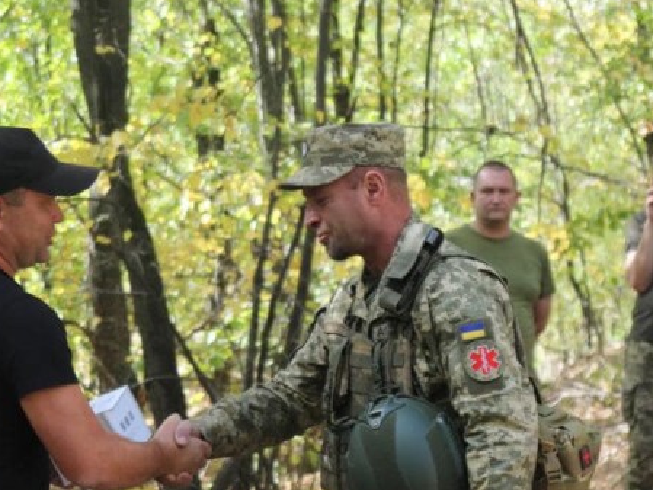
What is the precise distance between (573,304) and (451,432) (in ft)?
82.0

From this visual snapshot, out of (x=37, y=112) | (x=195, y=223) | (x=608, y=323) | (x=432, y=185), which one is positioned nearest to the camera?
(x=195, y=223)

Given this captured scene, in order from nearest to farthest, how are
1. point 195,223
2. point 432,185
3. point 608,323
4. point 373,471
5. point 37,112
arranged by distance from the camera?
point 373,471
point 195,223
point 432,185
point 37,112
point 608,323

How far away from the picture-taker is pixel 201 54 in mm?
9688

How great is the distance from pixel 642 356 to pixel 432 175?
4.04 m

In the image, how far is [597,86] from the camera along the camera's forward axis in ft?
43.5

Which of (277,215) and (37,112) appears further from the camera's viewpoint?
(37,112)

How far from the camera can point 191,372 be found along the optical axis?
10.1 m

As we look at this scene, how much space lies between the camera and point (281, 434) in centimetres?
388

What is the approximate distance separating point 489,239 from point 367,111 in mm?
5985

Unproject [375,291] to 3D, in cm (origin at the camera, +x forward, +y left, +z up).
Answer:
(350, -12, -12)

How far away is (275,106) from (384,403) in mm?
6541

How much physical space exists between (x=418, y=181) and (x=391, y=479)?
5.73 meters

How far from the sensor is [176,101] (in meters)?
8.18

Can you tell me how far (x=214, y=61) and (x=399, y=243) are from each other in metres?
6.19

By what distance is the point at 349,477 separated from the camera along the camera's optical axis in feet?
11.0

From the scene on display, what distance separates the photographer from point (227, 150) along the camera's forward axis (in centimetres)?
1024

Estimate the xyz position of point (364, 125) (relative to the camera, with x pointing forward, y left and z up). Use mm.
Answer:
(3576, -96, 303)

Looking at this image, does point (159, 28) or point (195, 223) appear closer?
point (195, 223)

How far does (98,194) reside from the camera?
842 cm

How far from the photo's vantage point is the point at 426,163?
397 inches

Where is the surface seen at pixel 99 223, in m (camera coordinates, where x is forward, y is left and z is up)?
(8.43, 1.36, 0.13)

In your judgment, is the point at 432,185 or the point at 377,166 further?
the point at 432,185
